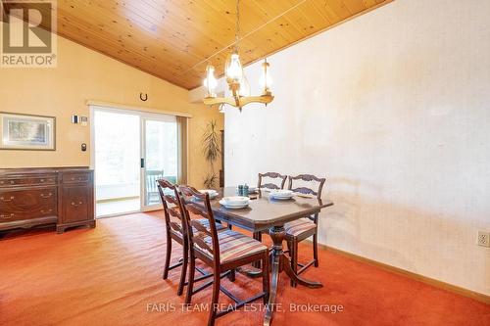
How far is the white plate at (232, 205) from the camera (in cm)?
174.8
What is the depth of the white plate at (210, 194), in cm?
220.4
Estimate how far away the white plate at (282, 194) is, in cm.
211.7
